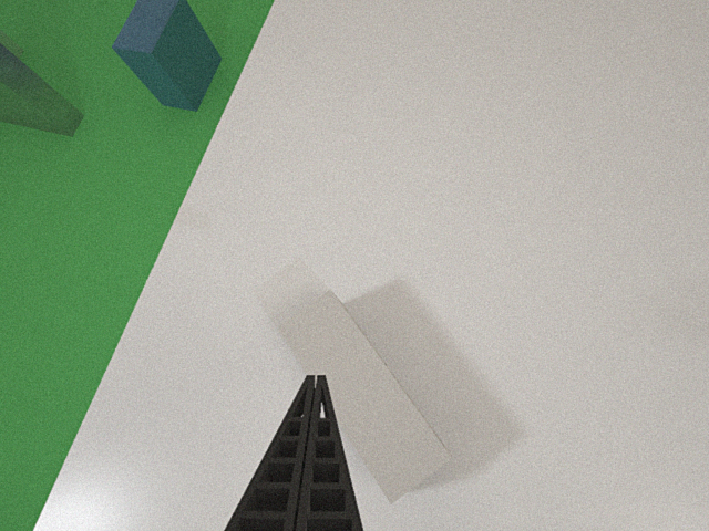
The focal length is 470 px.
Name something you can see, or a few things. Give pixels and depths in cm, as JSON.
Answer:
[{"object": "block", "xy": [366, 396], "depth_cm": 22.6}]

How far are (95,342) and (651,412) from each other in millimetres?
1396

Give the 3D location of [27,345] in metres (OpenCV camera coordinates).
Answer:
(-0.943, 0.231, 1.348)

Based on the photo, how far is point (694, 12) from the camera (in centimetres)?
29.6

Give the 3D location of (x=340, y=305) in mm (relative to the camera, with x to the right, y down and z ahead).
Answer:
(-7, 21, 243)

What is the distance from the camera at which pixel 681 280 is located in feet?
0.810

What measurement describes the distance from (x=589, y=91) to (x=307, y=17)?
20.8 centimetres

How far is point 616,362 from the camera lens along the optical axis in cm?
24.0

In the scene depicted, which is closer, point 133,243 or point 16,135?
point 133,243

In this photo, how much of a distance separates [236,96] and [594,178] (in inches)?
9.72

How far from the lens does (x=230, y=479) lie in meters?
0.256

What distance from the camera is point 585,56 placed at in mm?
300

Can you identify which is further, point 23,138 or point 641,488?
point 23,138

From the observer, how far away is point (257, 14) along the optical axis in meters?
1.602

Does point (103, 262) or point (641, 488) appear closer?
point (641, 488)

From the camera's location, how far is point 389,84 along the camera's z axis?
1.051ft

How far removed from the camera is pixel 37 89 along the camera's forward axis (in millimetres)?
1419

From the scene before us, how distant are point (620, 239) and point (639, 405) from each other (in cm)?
8.8
